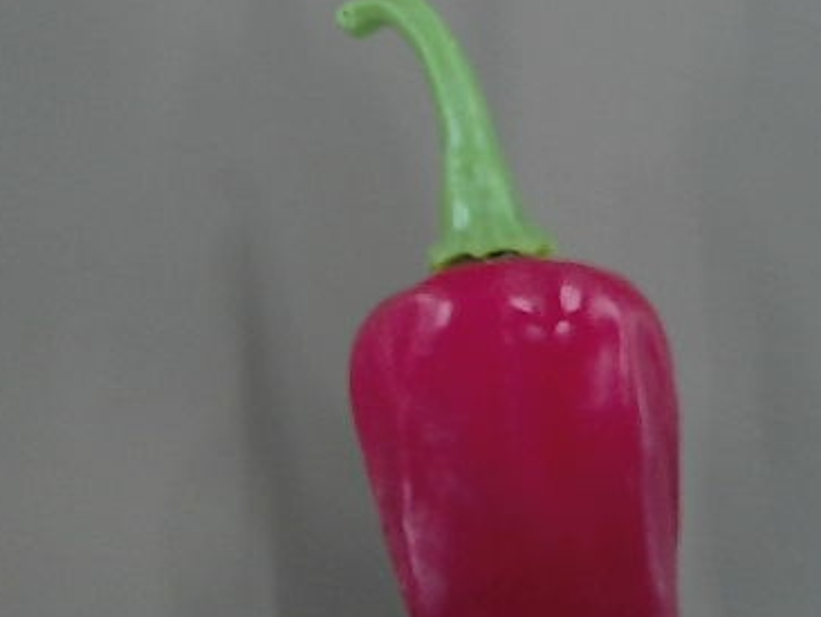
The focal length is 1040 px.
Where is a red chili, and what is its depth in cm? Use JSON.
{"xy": [514, 393], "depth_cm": 12.0}
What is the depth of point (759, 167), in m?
0.22
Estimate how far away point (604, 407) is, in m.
0.12
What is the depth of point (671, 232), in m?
0.22
